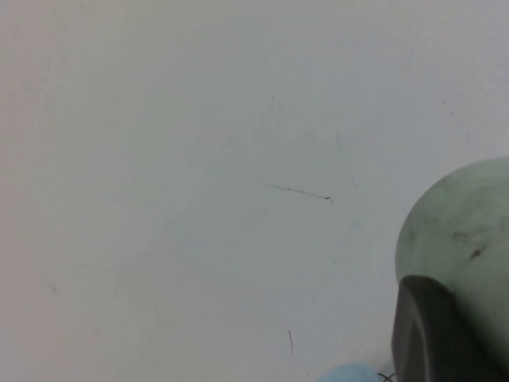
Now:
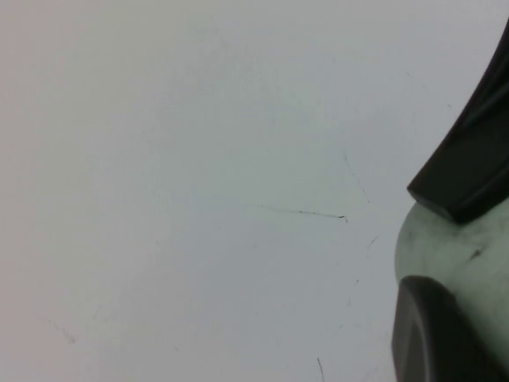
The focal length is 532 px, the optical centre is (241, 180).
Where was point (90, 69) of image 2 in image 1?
[97, 24]
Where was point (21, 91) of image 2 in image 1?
[25, 38]
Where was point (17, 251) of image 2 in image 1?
[8, 198]
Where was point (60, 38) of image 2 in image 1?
out of view
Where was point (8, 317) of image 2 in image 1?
out of view
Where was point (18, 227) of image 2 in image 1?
[11, 175]
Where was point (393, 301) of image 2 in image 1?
[367, 283]
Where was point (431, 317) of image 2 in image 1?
on the gripper
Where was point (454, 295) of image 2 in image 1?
on the gripper
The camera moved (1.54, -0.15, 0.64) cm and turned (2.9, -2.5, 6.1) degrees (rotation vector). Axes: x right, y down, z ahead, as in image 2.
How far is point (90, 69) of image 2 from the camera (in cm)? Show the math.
Same point in image 1: (97, 24)
Lens distortion: small
Without the rotation = (97, 24) rotated by (-2.9, 2.5, -6.1) degrees = (109, 69)
Shift in x = 109 - 90 = 19 px
Pixels from centre = 109 - 241 = -132 px
Depth = (focal length * move right - pixels from centre * move ahead) / shift = (532 * 1.54 - (-132) * 0.64) / 19 = (819.28 - (-84.48)) / 19 = 903.76 / 19 = 47.6 cm
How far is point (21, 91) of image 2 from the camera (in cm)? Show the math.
Same point in image 1: (25, 38)
Lens distortion: small
Without the rotation = (25, 38) rotated by (-2.9, 2.5, -6.1) degrees = (42, 90)
Shift in x = 42 - 21 = 21 px
Pixels from centre = 42 - 241 = -199 px
Depth = (focal length * move right - pixels from centre * move ahead) / shift = (532 * 1.54 - (-199) * 0.64) / 21 = (819.28 - (-127.36)) / 21 = 946.64 / 21 = 45.1 cm
